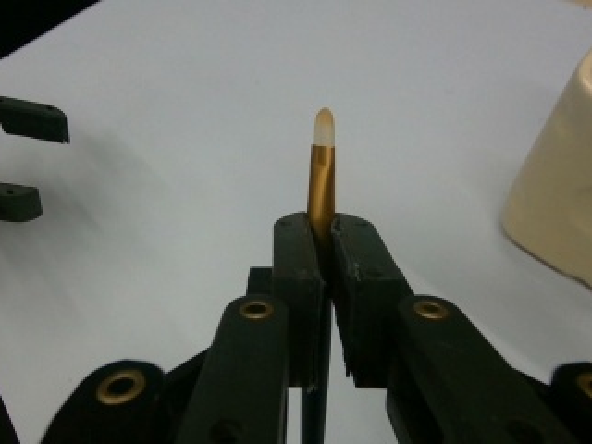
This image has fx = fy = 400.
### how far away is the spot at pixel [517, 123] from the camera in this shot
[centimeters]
about 27.8 cm

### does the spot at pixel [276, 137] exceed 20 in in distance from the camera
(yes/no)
no

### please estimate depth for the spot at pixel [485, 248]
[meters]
about 0.232 m

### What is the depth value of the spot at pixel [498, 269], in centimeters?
about 22.5 cm

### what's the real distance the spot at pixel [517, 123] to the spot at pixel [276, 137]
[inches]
about 6.6 in

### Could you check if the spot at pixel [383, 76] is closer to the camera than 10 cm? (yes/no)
no

